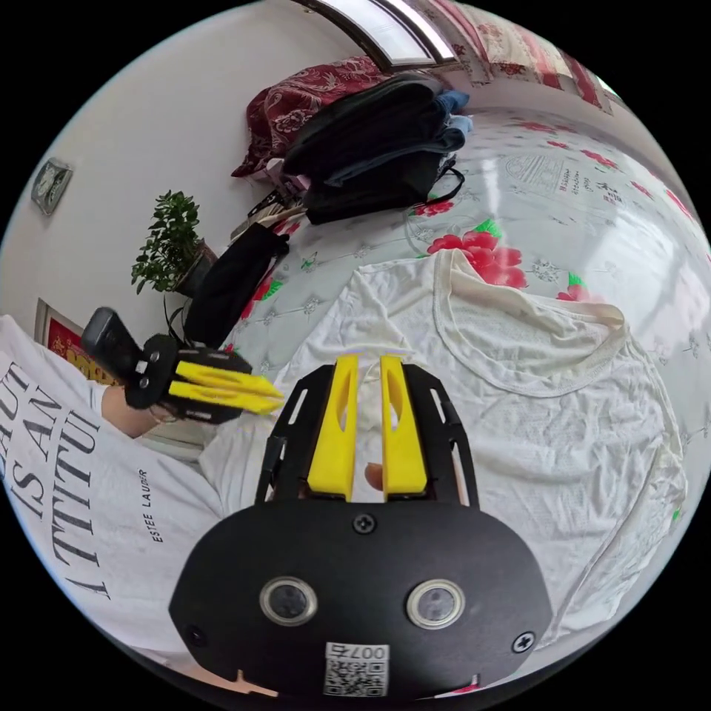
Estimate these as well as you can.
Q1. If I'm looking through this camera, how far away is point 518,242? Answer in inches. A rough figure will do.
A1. Roughly 8 in.

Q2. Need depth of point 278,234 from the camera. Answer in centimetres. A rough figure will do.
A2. Roughly 67 cm.

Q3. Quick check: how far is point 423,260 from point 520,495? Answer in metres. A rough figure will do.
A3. Roughly 0.30 m.

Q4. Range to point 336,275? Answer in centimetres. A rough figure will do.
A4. Roughly 37 cm.

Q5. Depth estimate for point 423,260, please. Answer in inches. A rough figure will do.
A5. Roughly 10 in.

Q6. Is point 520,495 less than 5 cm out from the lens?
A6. No.

